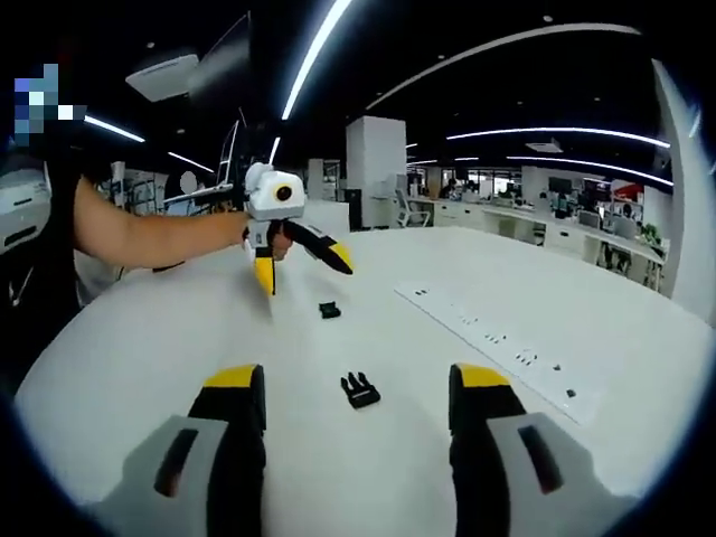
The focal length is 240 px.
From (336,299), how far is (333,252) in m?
0.06

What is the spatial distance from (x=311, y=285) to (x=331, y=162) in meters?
5.96

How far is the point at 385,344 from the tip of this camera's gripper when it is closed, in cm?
8.8

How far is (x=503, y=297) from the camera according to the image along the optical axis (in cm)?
29.1

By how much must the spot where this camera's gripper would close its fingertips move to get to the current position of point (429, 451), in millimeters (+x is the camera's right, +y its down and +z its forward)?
(31, 52, -24)

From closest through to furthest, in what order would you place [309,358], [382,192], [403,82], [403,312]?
[309,358], [403,312], [403,82], [382,192]

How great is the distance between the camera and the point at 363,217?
479.8 centimetres

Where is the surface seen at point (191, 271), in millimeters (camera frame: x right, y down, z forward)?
(-355, 6, 422)

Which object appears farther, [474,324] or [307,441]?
[474,324]

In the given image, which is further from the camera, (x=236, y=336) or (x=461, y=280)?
(x=461, y=280)

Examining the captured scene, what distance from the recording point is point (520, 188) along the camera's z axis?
4076 millimetres

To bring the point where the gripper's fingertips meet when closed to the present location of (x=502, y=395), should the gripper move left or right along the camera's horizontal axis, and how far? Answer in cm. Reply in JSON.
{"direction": "right", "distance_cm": 4.7}

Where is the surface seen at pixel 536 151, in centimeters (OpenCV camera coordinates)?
(388.0, -253.3, 356.4)

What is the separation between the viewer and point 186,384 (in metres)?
0.14

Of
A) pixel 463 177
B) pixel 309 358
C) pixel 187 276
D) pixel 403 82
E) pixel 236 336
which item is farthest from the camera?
pixel 463 177

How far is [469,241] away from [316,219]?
5.534 ft

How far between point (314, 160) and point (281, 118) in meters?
1.56

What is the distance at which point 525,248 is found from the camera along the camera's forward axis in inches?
21.96

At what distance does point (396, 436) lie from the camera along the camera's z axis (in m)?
0.12

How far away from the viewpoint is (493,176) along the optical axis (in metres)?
4.53

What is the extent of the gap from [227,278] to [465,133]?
18.477 ft

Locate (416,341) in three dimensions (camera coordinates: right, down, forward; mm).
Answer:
(57, 70, 214)

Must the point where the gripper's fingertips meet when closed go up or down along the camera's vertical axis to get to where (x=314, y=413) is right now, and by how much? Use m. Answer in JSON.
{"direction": "down", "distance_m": 0.042}

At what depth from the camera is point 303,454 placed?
105mm

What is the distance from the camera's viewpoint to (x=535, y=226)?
2.38m

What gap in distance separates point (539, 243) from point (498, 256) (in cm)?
285.5

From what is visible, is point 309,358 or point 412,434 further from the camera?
point 309,358
